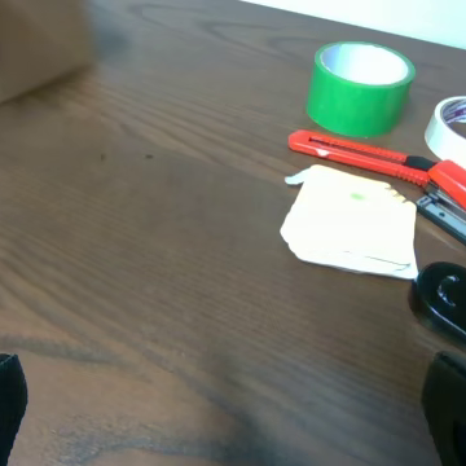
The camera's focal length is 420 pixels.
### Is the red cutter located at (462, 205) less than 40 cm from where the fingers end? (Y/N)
Y

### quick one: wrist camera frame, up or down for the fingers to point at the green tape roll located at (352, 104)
up

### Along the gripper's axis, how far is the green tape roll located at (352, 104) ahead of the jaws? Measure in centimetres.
30.0 cm

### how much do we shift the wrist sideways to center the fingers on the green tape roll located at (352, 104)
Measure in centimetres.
right: 11.0 cm

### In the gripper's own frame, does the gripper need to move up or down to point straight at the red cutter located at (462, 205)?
down

